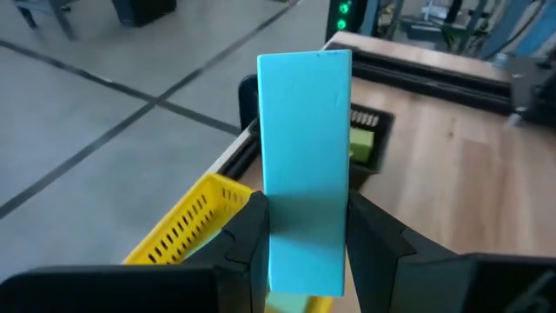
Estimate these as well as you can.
Q1. Camera distance of the teal bar seen at (304, 148) in millimetres?
A1. 94

Q2. Along whichever side is longest, how long is the teal bar seen at (304, 148) in millimetres?
A2. 87

Q3. is the teal bar seen at (304, 148) over 60 millimetres wide
Answer yes or no.
A3. No

